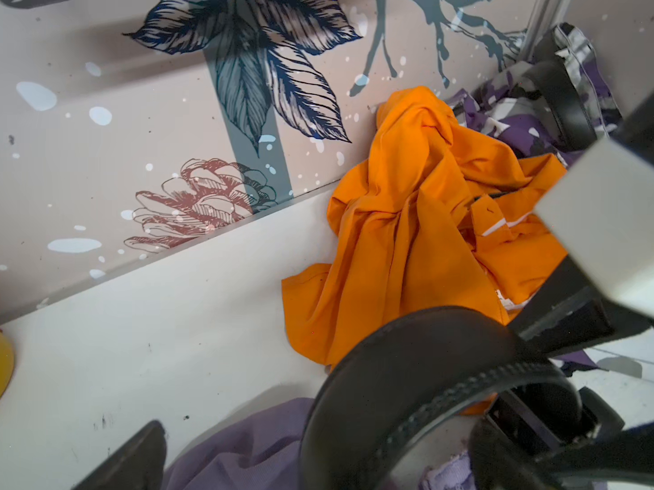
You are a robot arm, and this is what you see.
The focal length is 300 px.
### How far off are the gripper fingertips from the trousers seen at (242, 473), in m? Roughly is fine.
0.21

